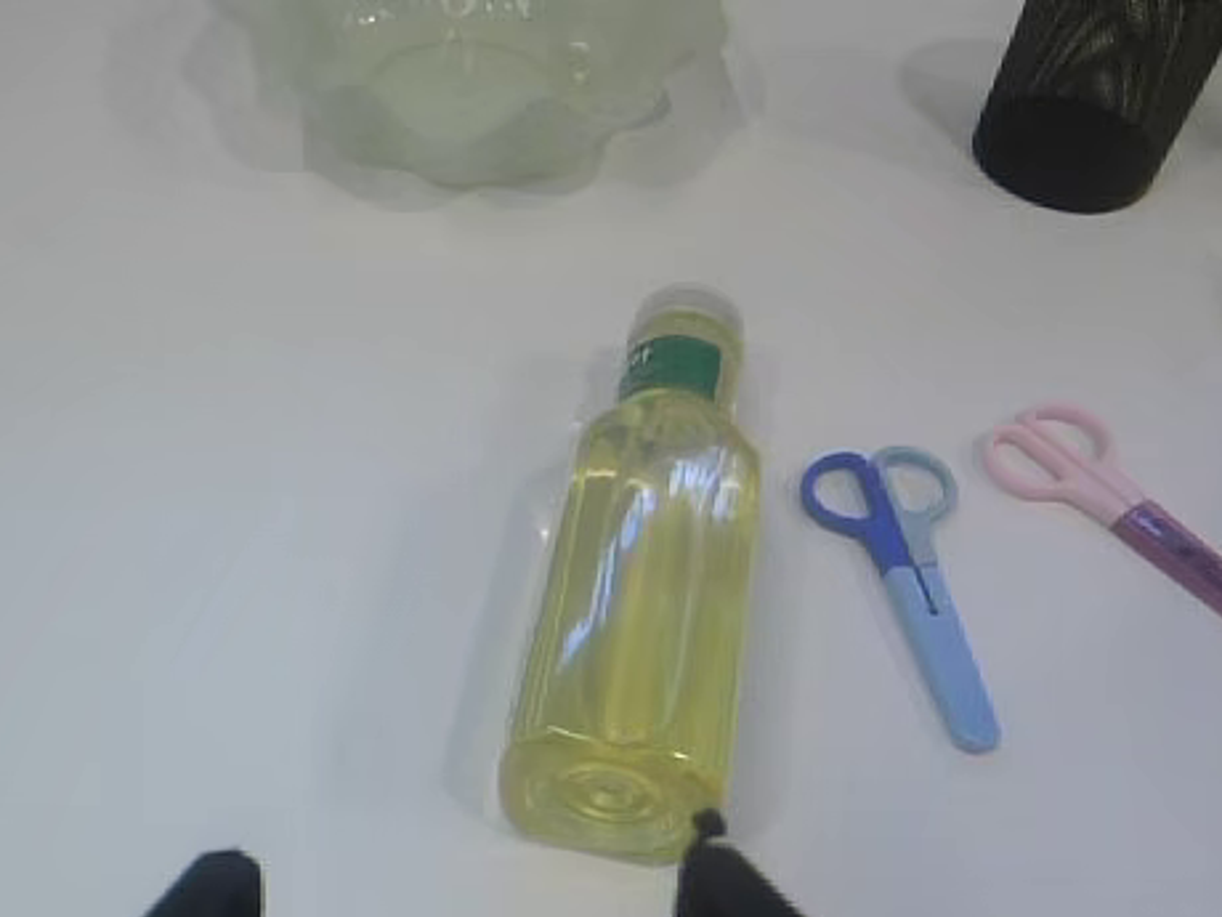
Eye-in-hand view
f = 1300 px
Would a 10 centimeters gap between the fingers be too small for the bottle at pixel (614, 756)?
No.
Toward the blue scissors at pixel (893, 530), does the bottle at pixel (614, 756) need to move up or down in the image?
Up.
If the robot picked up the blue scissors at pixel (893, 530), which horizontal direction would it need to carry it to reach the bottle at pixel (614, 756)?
Left.
